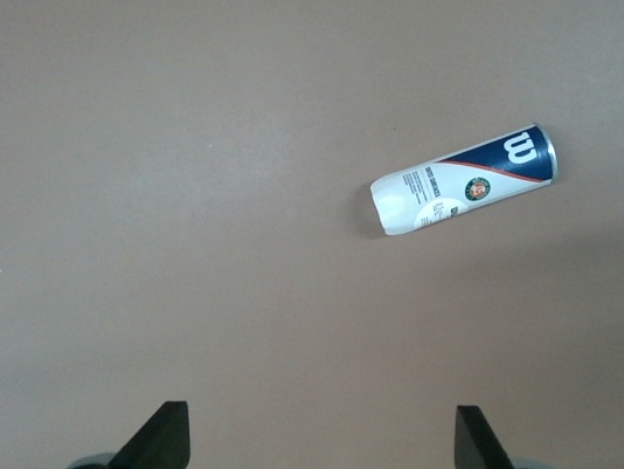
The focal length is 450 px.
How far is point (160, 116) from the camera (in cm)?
60.1
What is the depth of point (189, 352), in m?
0.664
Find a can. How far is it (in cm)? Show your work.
Pixel: (513, 164)
Edges: (378, 210), (554, 150)
Size in pixels = sqrt((554 - 378)**2 + (210 - 150)**2) = 186 px
Actual size ~ 21.0 cm
Depth = focal length * actual size / size in pixels = 450 * 21.0 / 186 = 50.8 cm
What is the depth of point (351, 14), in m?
0.563
